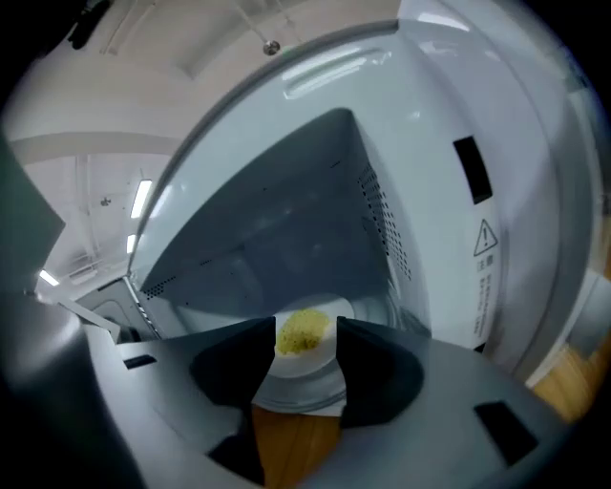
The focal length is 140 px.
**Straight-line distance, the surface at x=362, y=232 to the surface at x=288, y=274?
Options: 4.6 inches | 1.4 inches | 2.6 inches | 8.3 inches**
8.3 inches

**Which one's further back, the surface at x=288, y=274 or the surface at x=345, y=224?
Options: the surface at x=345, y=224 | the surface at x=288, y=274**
the surface at x=288, y=274

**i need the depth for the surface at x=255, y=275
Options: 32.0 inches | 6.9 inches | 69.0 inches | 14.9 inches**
14.9 inches

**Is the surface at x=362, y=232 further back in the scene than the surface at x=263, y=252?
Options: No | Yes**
No

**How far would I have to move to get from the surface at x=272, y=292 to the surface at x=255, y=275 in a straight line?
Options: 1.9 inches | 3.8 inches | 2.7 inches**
2.7 inches

